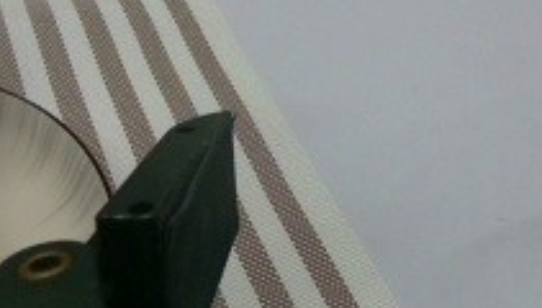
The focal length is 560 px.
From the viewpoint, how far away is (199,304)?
84 mm

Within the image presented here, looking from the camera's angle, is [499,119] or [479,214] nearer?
[479,214]

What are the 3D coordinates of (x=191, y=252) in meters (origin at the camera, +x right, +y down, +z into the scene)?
(-0.010, 0.013, 0.079)

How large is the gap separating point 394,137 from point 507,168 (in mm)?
60

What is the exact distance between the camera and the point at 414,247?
238 mm

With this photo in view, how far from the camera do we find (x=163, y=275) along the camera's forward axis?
7.3 centimetres

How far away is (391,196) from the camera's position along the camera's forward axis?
25.4 cm

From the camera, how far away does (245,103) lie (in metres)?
0.28

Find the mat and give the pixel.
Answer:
[129, 44]

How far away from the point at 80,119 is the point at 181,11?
0.09m

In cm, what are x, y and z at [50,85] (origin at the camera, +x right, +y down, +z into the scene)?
(-10.2, -3.3, 27.6)

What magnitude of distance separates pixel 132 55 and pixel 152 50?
11mm

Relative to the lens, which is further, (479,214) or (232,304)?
(479,214)

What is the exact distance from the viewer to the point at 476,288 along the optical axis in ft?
0.75

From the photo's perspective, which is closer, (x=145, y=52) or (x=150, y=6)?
(x=145, y=52)

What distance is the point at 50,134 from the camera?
0.734 ft

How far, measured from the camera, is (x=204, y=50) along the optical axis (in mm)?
301

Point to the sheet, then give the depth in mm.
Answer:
[473, 73], 312 mm

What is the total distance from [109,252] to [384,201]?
19.3 cm
